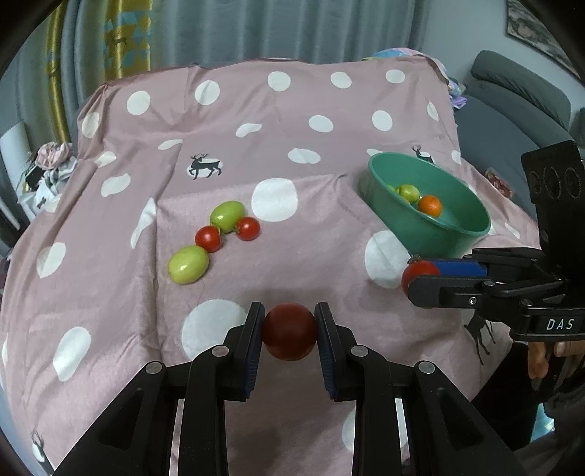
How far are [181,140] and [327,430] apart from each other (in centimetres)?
61.2

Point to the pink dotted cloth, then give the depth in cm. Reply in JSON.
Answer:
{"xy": [292, 121], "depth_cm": 53.3}

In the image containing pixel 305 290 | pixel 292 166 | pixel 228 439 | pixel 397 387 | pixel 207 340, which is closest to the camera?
pixel 397 387

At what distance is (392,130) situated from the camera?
1.861 feet

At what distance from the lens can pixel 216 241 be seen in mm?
243

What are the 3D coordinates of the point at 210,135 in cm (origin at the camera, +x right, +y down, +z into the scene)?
(-20.1, -28.9, 48.9)

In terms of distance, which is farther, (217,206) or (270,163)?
(270,163)

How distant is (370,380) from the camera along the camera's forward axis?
2.43 inches

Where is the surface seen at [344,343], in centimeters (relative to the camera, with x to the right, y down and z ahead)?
(2.2, 3.9, 8.6)

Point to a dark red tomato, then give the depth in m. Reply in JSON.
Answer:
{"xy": [289, 331], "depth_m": 0.102}

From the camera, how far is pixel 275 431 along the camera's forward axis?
131 mm

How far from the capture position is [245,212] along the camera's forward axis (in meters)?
0.280

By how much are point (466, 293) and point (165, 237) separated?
289 mm

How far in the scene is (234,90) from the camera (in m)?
0.475

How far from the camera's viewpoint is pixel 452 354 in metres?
0.162

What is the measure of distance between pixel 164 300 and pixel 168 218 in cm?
11.2

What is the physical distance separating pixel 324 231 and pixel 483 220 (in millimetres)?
251

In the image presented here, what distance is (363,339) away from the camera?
0.191m

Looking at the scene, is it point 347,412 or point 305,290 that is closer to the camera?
point 347,412
